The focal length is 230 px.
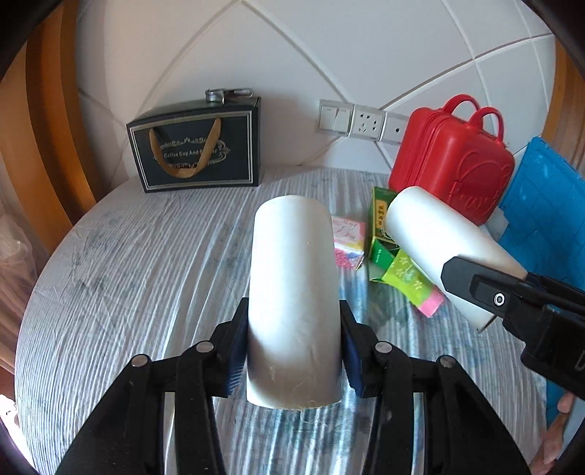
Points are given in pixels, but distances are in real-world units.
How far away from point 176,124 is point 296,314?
420 mm

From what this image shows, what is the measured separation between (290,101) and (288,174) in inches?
6.91

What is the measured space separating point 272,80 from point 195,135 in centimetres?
20.5

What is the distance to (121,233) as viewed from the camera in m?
0.351

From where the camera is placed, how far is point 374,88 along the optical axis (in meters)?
0.399

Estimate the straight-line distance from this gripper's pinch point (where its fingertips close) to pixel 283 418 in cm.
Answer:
16.0

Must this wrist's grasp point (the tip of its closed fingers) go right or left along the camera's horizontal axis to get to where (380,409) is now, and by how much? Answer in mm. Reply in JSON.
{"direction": "right", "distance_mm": 25}

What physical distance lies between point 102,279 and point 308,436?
0.383 m

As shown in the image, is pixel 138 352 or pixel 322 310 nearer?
pixel 322 310

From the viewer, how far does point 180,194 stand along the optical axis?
0.438 metres

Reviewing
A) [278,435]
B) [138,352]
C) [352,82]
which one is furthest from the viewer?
[352,82]

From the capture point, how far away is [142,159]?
0.375 m

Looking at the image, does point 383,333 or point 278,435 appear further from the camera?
point 383,333

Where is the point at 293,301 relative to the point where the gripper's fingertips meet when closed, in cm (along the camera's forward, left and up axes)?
(-4.3, -0.1, 1.3)

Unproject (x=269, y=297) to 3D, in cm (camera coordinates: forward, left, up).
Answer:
(9.2, 0.9, -2.1)

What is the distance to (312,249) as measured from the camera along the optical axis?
99 millimetres

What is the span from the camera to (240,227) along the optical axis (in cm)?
38.1

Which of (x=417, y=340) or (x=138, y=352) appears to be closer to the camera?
(x=138, y=352)

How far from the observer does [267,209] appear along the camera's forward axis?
0.112 metres

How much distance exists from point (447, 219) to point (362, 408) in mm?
219

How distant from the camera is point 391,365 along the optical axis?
2.52 inches

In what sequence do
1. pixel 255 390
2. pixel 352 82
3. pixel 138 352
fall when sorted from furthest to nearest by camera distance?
pixel 352 82 → pixel 138 352 → pixel 255 390

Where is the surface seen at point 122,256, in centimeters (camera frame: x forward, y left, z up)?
(31.6, 29.9, -1.6)

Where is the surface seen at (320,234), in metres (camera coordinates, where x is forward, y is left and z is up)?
(0.103, -0.013, 0.006)

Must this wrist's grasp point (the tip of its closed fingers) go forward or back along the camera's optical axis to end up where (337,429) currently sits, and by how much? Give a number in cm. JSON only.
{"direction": "forward", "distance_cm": 5.0}

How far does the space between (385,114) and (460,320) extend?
1.558ft

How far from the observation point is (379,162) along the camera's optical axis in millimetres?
546
